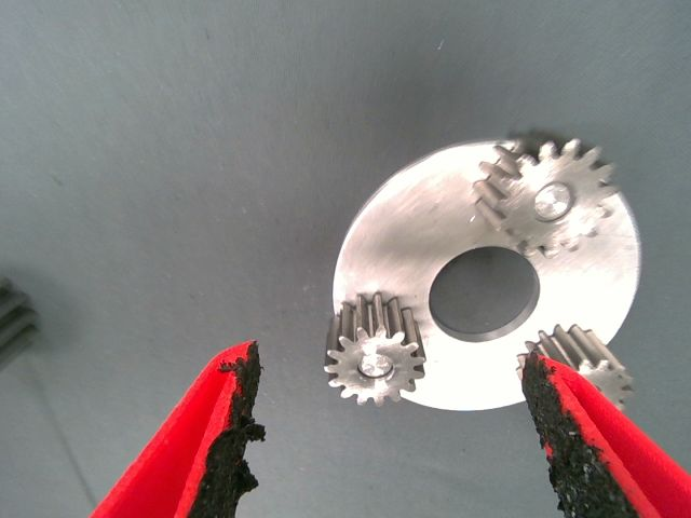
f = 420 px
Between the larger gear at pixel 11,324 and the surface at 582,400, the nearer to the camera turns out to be the surface at 582,400.
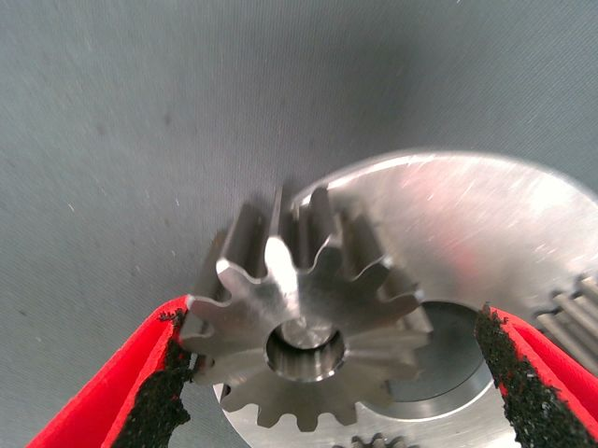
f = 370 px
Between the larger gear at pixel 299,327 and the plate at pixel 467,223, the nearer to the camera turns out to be the larger gear.
